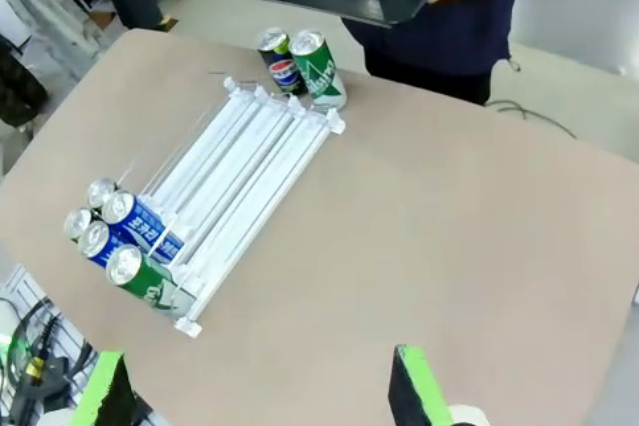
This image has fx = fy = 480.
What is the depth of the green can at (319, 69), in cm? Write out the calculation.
True span ~ 5.0 cm
Edges: (303, 77), (335, 63)
Span in pixels = sqrt((335 - 303)**2 + (77 - 63)**2) = 35 px
Depth = focal length * true span / span in pixels = 480 * 5.0 / 35 = 68.6 cm
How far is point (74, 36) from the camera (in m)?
2.21
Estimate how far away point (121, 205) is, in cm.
60.9
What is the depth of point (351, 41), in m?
2.10
